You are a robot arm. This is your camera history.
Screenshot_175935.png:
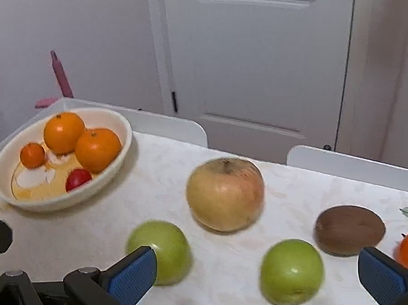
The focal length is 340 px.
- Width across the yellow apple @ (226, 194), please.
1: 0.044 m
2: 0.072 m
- 2
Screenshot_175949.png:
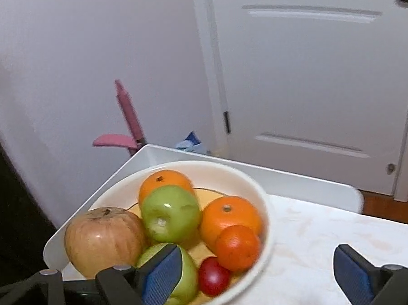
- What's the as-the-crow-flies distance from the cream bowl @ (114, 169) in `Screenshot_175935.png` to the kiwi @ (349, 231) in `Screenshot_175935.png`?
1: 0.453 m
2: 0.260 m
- 2
